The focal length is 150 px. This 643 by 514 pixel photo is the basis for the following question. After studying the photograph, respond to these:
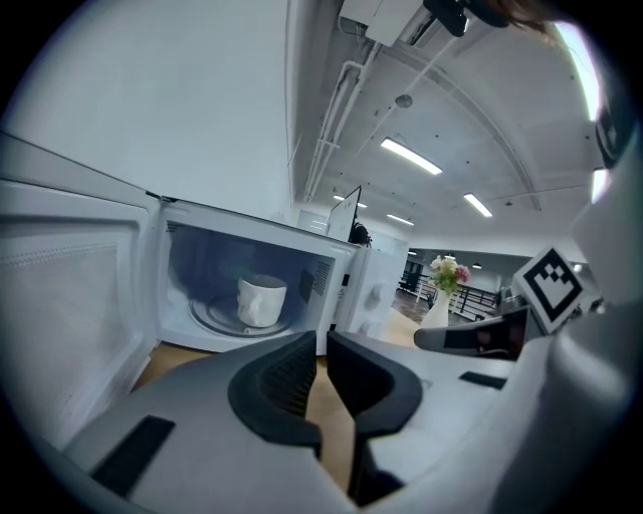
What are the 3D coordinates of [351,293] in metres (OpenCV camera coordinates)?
(0.056, 0.067, 0.274)

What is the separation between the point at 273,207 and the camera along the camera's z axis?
6.672 feet

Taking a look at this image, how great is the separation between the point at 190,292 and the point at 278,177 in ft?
6.29

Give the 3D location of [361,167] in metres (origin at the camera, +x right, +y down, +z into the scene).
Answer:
(1.211, -2.739, 4.103)

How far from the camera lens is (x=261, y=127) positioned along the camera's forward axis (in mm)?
787

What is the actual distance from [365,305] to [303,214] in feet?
17.43

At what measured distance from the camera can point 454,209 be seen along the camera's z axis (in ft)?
14.77

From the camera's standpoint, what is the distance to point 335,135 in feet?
6.61

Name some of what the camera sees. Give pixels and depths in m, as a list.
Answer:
- cup [261,301]: 0.262 m

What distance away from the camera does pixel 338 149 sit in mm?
3556

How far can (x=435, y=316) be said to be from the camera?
0.47 metres

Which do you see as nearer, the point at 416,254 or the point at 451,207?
the point at 451,207

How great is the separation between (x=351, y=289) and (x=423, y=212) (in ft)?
23.14

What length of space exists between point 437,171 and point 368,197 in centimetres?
354.8

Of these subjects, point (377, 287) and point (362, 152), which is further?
point (362, 152)

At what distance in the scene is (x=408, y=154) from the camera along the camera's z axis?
2002mm

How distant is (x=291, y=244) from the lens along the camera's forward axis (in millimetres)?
238
